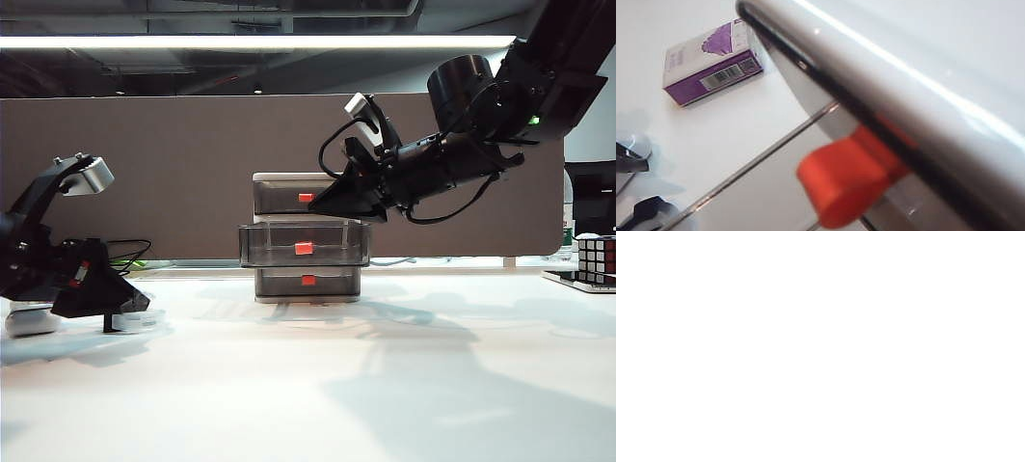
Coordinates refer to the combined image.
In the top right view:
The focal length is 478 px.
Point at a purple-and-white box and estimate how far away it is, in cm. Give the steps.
Location: (713, 63)
Edges: (662, 85), (750, 45)
Size in the image = sqrt((750 - 662)^2 + (85 - 45)^2) = 97 px
Physical size: about 7.5 cm
Depth = focal length * physical size / size in the image = 478 * 7.5 / 97 = 37.0 cm
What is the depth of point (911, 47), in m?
0.08
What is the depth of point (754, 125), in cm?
34.1
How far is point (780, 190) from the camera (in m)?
0.29
